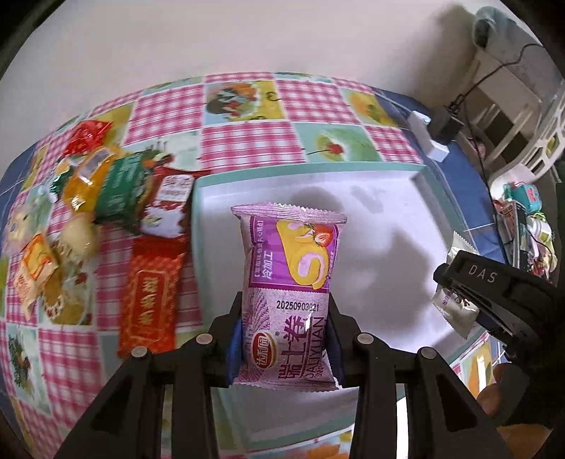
Q1. Which of the white tray @ [418, 176] and pixel [299, 393] is the camera farther from?
A1. The white tray @ [418, 176].

Q2. Which of the purple snack packet @ [288, 293] and the bench @ [244, 140] is the camera farther from?
A2. The bench.

Q3. Which of the red-and-white packet @ [167, 204] and the cream packet @ [456, 311] is the camera farther from?
A3. The red-and-white packet.

Q4. Which of the green packet @ [121, 190] and pixel [325, 181] is the camera farther from?
A4. Pixel [325, 181].

Q5. Which of the long red packet @ [150, 300] and pixel [166, 73] is the camera farther from?
A5. Pixel [166, 73].

Q6. Which of pixel [271, 147] and pixel [200, 292] is the camera farther from?
A6. Pixel [271, 147].

